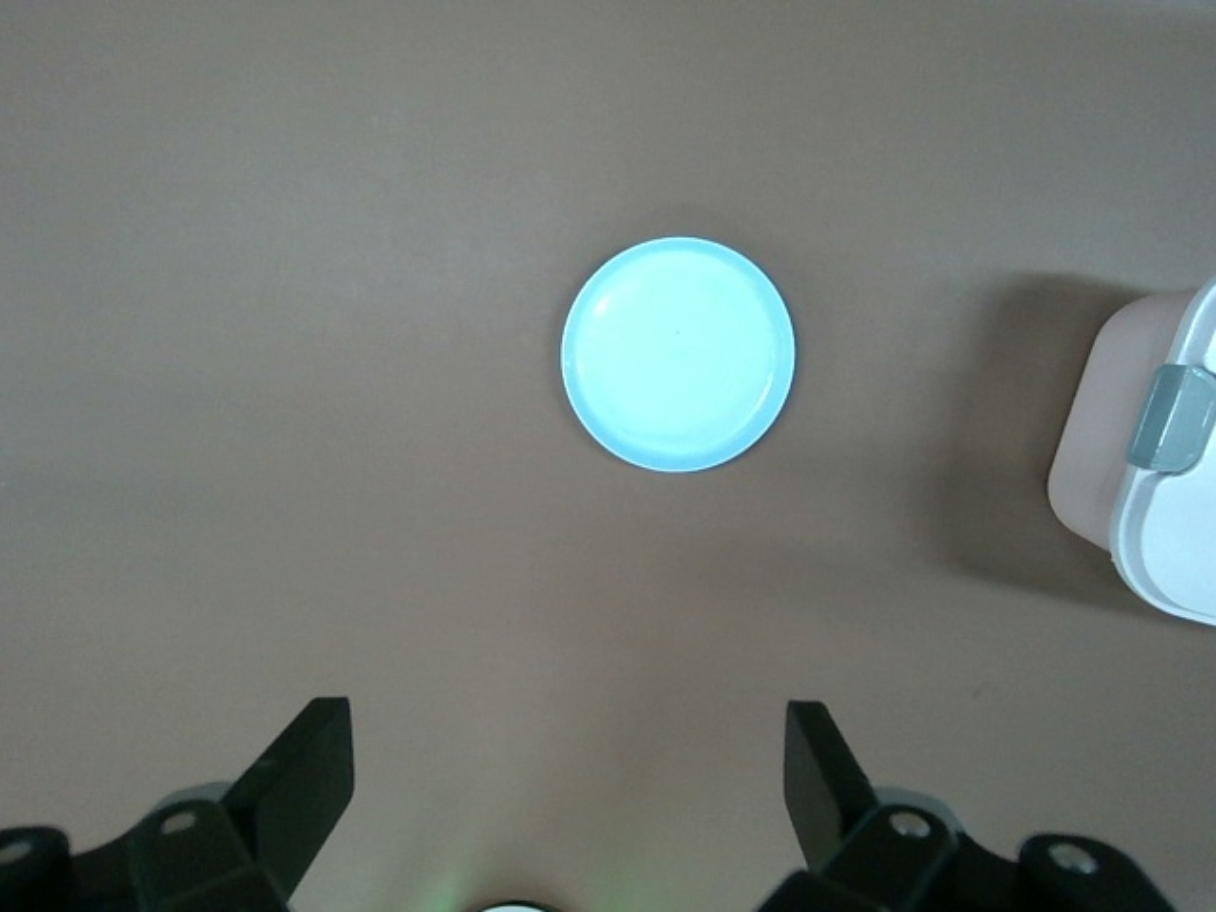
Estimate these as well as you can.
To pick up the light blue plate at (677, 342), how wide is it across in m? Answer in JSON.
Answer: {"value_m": 0.184}
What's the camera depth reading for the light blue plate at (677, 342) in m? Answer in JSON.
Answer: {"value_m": 0.596}
